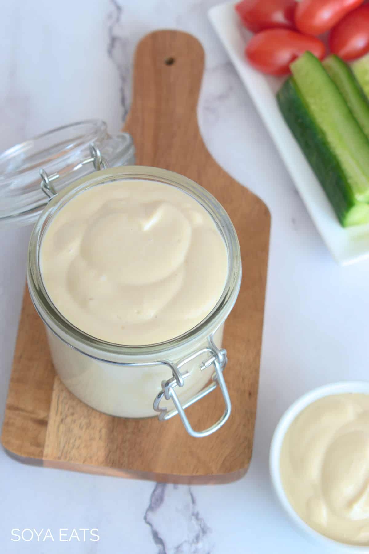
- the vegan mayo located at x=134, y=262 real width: 7.8 cm
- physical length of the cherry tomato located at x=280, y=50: 4.5 cm
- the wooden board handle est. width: 3.6 cm
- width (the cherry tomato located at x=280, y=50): 2.6 cm
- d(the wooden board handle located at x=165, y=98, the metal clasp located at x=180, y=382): 20.1 cm
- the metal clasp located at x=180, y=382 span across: 3.2 cm
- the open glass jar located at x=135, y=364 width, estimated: 8.6 cm
